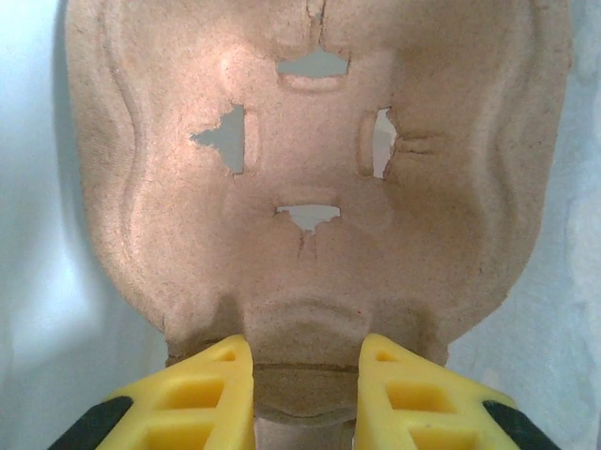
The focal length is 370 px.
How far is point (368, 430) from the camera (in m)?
0.06
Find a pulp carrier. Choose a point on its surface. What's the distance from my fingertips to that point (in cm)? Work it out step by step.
Where the fingertips would meet: pixel (305, 358), depth ~ 9.3 cm
Pulp carrier: pixel (310, 141), depth ~ 9.8 cm
Ahead = object depth - fingertip depth = 9.8 - 9.3 = 0.5 cm
Right of the fingertips ~ 0.1 cm
Down from the fingertips ~ -5.7 cm
Distance = sqrt(ahead**2 + right**2 + down**2) = sqrt(0.5**2 + 0.1**2 + (-5.7)**2) = 5.7 cm
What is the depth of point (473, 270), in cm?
8.8
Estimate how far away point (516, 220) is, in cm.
8.2
